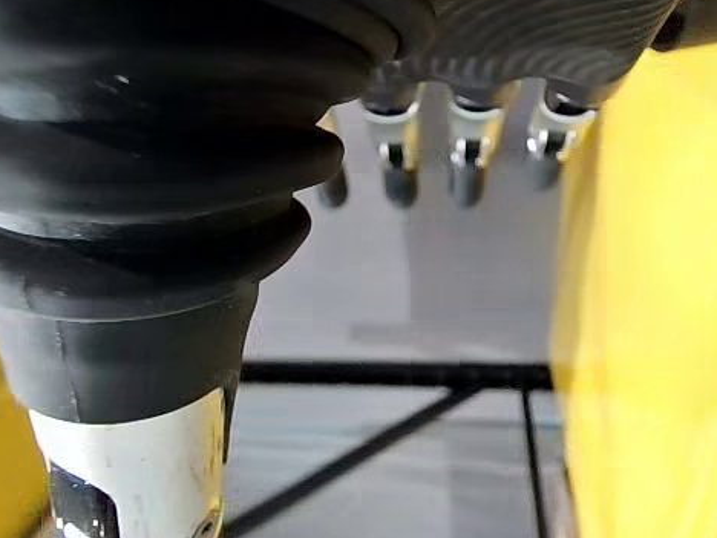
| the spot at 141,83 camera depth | 4.6 cm. |
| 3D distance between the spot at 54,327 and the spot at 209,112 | 3.9 cm. |
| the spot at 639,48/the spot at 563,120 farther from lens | The spot at 563,120. |
